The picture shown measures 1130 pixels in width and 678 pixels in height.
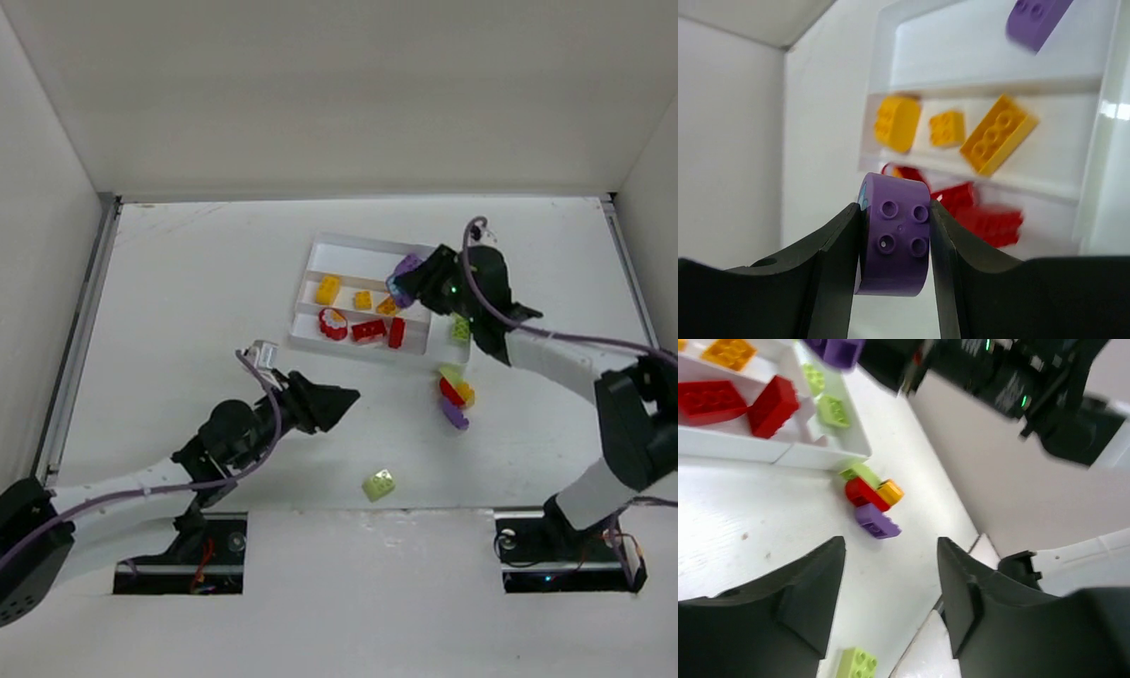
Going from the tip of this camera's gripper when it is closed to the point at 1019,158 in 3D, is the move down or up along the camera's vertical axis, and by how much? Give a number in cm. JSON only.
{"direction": "up", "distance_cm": 3.0}

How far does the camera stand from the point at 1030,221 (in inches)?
8.93

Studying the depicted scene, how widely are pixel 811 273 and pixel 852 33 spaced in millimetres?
471

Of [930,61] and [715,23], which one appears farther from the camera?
[715,23]

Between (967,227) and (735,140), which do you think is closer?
(967,227)

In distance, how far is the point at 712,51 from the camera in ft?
2.158

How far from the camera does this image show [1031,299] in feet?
0.109

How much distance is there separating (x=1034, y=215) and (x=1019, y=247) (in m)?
0.031

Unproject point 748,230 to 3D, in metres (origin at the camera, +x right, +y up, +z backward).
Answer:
(-0.396, -0.149, -0.697)

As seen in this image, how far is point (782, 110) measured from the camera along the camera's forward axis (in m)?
0.713

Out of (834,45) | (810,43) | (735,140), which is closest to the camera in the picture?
(834,45)

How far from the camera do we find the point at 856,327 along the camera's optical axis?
42.4 centimetres

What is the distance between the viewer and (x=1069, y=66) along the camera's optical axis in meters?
0.208

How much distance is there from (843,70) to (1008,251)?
39.0 cm

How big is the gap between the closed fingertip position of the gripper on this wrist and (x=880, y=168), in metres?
0.236

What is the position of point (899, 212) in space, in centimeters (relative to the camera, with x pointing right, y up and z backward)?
(-0.3, -1.9, -13.3)

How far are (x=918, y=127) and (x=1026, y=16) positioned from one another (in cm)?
15.6

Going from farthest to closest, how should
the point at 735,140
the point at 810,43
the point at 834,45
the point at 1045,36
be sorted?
the point at 735,140 > the point at 810,43 > the point at 834,45 > the point at 1045,36

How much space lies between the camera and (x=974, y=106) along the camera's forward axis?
10.67 inches

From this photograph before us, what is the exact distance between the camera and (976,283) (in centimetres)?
4.5

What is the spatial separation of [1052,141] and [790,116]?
604 millimetres

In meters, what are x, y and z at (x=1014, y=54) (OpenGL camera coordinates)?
(0.095, 0.102, -0.242)

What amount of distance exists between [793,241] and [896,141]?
17.19 inches

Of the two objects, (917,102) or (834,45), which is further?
(834,45)

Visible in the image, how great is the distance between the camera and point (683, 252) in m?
0.608

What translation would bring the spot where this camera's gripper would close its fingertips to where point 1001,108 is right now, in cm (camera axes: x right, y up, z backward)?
(8.3, 7.0, -7.6)

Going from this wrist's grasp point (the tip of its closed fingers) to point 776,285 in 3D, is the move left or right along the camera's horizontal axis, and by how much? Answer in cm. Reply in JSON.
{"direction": "left", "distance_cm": 1.8}
